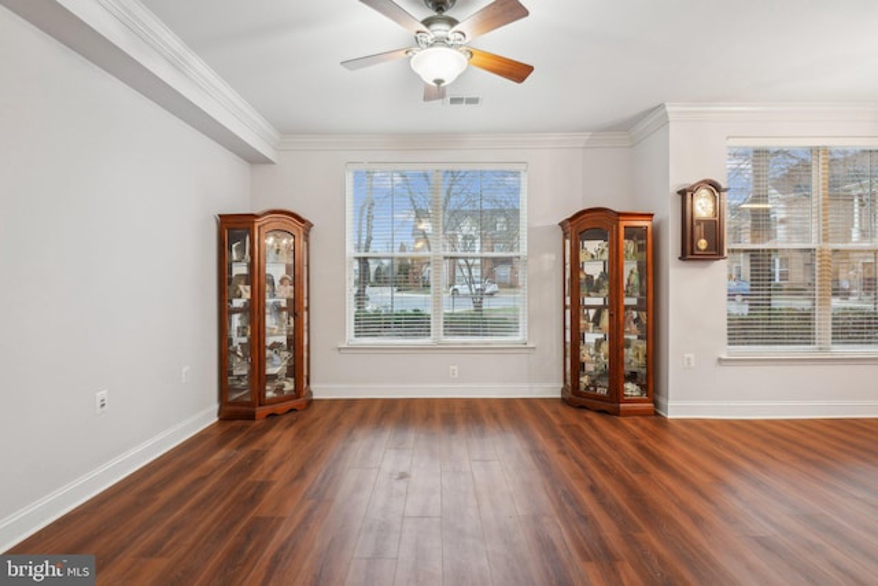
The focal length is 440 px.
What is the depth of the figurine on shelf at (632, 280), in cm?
407.4
